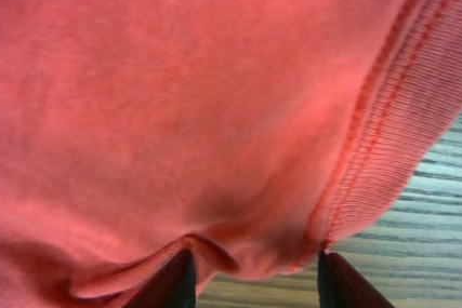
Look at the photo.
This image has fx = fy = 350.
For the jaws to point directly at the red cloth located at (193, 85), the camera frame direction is up.
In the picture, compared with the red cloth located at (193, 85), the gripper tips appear lower.
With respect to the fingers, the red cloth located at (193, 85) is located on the left.
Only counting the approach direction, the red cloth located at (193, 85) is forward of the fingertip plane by 32mm.
